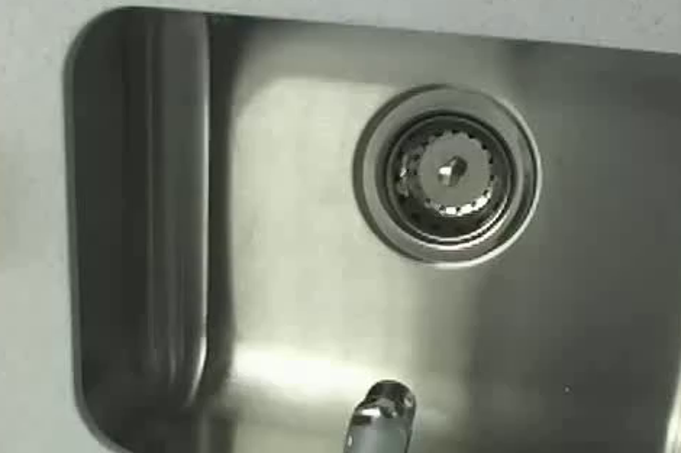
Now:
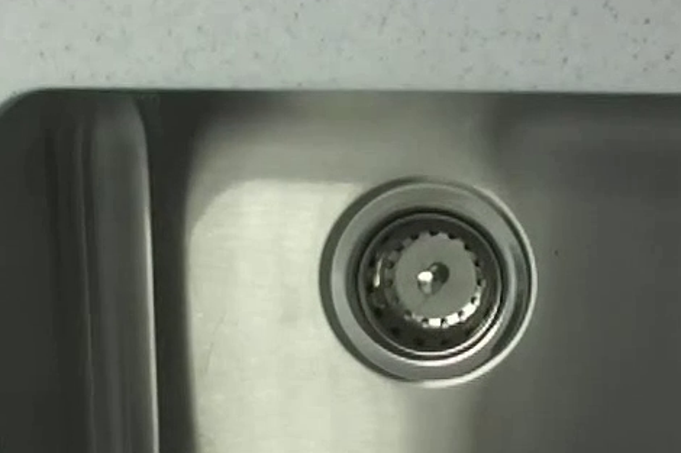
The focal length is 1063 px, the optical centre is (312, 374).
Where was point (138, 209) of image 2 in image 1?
[198, 97]
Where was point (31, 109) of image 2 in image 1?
[116, 16]
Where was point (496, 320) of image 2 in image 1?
[504, 213]
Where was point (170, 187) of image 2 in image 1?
[224, 75]
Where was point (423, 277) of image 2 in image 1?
[444, 171]
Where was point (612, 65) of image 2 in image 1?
[610, 25]
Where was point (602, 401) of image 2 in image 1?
[587, 289]
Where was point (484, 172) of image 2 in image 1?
[503, 84]
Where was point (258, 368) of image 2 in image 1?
[295, 241]
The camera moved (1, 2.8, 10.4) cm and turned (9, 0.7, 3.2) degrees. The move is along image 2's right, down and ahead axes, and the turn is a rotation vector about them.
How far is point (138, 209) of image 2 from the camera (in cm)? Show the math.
Same point in image 1: (198, 97)
Lens distortion: small
With the camera's turn undone = (198, 97) rotated by (-9, -0.7, -3.2) degrees = (178, 276)
Disparity in y = 276 - 209 = 67 px
Pixels from centre = 276 - 374 = -98 px
Depth = (focal length · move down - pixels from centre · move ahead) / disparity = (1063 · 2.8 - (-98) · 10.4) / 67 = (2976.4 - (-1019.2)) / 67 = 3995.6 / 67 = 59.6 cm
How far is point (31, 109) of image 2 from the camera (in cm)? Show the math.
Same point in image 1: (116, 16)
Lens distortion: small
With the camera's turn undone = (116, 16) rotated by (-9, -0.7, -3.2) degrees = (96, 205)
Disparity in y = 205 - 109 = 96 px
Pixels from centre = 205 - 374 = -169 px
Depth = (focal length · move down - pixels from centre · move ahead) / disparity = (1063 · 2.8 - (-169) · 10.4) / 96 = (2976.4 - (-1757.6)) / 96 = 4734 / 96 = 49.3 cm
